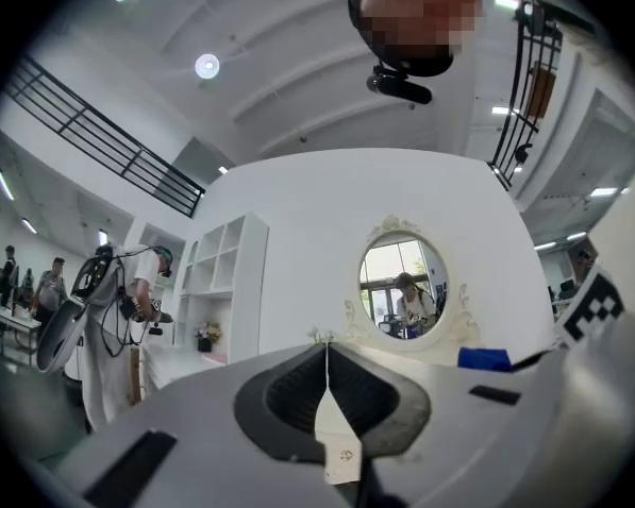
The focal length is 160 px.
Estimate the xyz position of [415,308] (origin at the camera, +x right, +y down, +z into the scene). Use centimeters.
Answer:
(48.6, 27.0, 68.9)

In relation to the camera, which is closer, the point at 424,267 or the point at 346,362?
the point at 346,362

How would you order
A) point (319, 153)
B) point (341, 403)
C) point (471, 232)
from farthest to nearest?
point (319, 153)
point (471, 232)
point (341, 403)

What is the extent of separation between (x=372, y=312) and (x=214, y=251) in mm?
1658

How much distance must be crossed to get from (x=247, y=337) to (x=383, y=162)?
5.424ft

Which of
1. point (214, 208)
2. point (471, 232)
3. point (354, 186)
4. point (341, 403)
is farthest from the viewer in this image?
point (214, 208)

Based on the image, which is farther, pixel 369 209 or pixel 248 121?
pixel 248 121

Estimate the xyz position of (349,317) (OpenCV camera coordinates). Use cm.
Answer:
(16.7, 33.4, 79.4)

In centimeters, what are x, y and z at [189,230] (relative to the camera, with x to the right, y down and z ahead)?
(-244.9, -48.2, 262.0)

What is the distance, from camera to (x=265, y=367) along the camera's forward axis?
6.9 centimetres

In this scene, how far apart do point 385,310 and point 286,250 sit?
0.817 m

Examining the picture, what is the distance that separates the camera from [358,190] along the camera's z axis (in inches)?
43.42

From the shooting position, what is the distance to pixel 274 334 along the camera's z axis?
0.991 meters

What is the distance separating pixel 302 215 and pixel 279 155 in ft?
15.079

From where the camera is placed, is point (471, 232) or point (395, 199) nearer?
point (471, 232)

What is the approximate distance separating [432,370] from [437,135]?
18.916ft

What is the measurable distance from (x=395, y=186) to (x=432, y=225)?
0.387 meters

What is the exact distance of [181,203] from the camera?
8.713ft

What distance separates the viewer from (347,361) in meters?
0.081

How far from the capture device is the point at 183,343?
3.592ft

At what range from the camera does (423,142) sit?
3.596 meters

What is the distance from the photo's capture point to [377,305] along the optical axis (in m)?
0.776

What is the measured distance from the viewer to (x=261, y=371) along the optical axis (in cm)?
6.5
